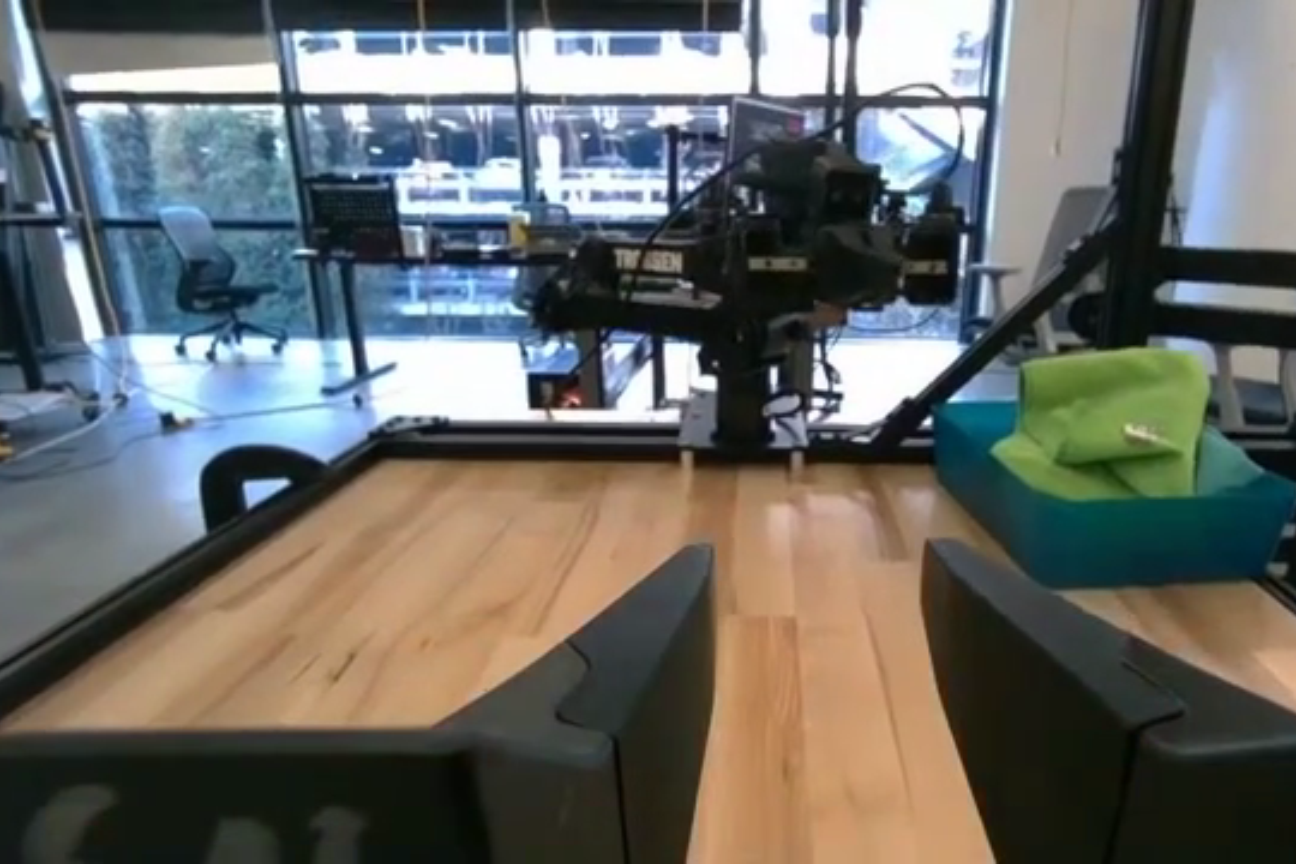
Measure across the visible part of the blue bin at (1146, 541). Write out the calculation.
True size: about 25.7 cm
Edge pixels: (936, 470), (1270, 560)
Size in pixels = sqrt((1270 - 936)^2 + (560 - 470)^2) = 346 px
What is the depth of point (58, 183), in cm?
370.6
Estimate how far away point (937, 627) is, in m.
0.098
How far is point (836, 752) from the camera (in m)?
0.370
